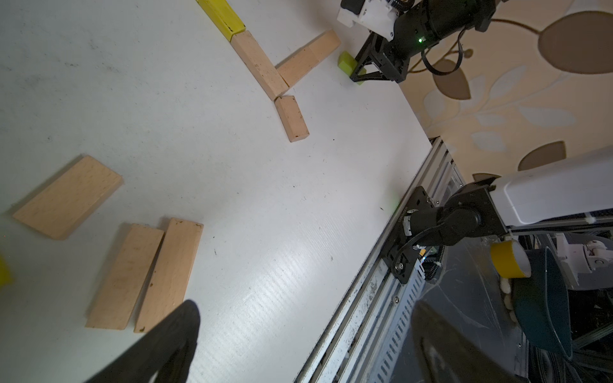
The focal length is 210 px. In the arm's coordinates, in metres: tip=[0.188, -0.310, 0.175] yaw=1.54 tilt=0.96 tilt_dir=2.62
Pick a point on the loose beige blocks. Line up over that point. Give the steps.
Loose beige blocks: at (142, 274)
Spot straight below the gripper: (220, 289)
Offset right in the image ≈ -0.067 m
Offset up in the image ≈ 0.015 m
Image right, in the arm's axes = (cos(yaw), sin(yaw)) = (cos(1.54), sin(1.54)) = (0.031, 1.000)
Image up, in the arm's axes = (-sin(yaw), cos(yaw)) = (-1.000, 0.031)
Move = offset right × image right + offset up × image up = -0.067 × (0.031, 1.000) + 0.015 × (-1.000, 0.031) = (-0.017, -0.067) m
Target = tip + move = (0.188, -0.310) + (-0.017, -0.067) = (0.171, -0.377) m
Length of the move = √((-0.017)² + (-0.067)²) = 0.069 m
Already lined up (within 0.02 m)? 0.069 ≥ 0.02, so no
